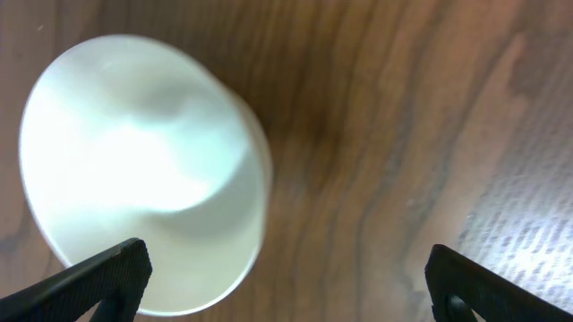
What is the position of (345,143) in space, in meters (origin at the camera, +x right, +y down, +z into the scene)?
(0.029, -0.008, 0.139)

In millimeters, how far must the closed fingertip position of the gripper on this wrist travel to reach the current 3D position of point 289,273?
72

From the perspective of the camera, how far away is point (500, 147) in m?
0.123

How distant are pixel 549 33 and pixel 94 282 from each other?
0.565ft

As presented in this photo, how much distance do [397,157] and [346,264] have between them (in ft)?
0.202

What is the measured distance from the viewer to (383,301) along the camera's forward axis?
0.151 metres

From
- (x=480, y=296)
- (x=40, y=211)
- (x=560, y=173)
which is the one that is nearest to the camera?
(x=480, y=296)

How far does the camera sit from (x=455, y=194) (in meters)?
0.131

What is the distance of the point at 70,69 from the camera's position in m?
0.135

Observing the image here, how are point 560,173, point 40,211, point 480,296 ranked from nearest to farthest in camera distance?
point 480,296 < point 560,173 < point 40,211

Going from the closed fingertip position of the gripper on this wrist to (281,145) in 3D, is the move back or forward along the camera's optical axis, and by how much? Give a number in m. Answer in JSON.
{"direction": "forward", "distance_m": 0.052}

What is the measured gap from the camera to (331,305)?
0.159 meters

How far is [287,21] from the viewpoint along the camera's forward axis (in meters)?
0.134

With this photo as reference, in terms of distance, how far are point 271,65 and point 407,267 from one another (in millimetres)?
120

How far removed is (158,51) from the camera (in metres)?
0.128

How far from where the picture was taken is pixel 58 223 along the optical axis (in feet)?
0.492

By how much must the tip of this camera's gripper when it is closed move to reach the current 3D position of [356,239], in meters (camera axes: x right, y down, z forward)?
(0.037, 0.006, 0.052)

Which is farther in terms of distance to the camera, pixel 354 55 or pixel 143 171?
pixel 143 171

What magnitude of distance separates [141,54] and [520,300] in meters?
0.154

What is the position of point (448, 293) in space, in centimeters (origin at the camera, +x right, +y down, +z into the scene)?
(4.7, 3.9, 8.3)

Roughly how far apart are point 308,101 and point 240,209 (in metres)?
0.066

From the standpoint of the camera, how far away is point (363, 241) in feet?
0.481

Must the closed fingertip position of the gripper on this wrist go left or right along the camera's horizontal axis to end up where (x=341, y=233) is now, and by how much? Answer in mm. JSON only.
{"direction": "right", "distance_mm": 30}

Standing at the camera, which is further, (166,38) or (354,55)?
(166,38)

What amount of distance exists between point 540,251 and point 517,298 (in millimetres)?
92

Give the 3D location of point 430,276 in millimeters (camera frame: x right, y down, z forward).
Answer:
(48, 38, 94)
